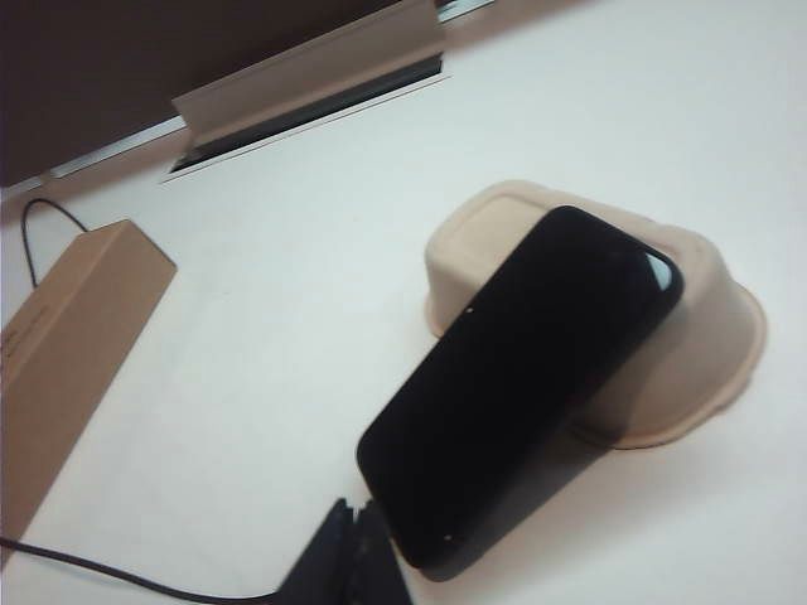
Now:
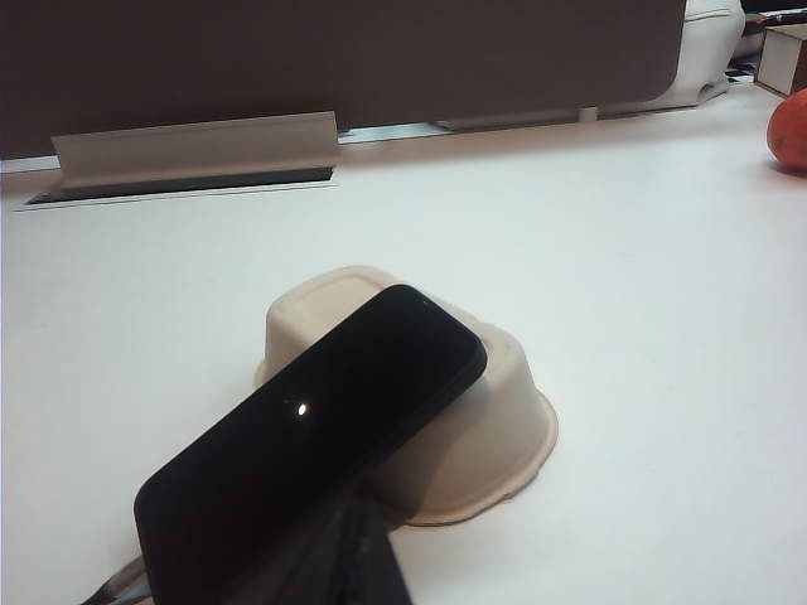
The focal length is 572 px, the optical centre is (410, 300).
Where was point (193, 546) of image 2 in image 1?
[423, 496]
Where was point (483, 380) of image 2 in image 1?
[681, 302]
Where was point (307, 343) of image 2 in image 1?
[476, 284]
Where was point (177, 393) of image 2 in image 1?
[360, 340]
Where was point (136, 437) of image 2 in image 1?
[339, 388]
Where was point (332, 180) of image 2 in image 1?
[443, 72]
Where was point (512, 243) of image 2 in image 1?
[667, 102]
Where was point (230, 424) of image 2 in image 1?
[423, 377]
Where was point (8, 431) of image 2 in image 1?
[232, 397]
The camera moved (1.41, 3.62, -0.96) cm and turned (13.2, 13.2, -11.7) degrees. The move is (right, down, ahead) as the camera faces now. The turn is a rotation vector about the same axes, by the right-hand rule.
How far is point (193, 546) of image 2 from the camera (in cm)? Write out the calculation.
Same point in image 1: (423, 496)
Lens distortion: small
Corrected for the turn = (423, 496) rotated by (-13.2, -13.2, 11.7) degrees = (222, 652)
Disparity in y = 652 - 546 = 106 px
Pixels from centre = 652 - 300 = 352 px
Depth = (focal length * move down - pixels from centre * move ahead) / disparity = (572 * 3.62 - 352 * (-0.96)) / 106 = (2070.64 - (-337.92)) / 106 = 2408.56 / 106 = 22.7 cm
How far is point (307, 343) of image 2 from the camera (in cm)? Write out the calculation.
Same point in image 1: (476, 284)
Lens distortion: small
Corrected for the turn = (476, 284) rotated by (-13.2, -13.2, 11.7) degrees = (332, 418)
Disparity in y = 418 - 343 = 75 px
Pixels from centre = 418 - 300 = 118 px
Depth = (focal length * move down - pixels from centre * move ahead) / disparity = (572 * 3.62 - 118 * (-0.96)) / 75 = (2070.64 - (-113.28)) / 75 = 2183.92 / 75 = 29.1 cm
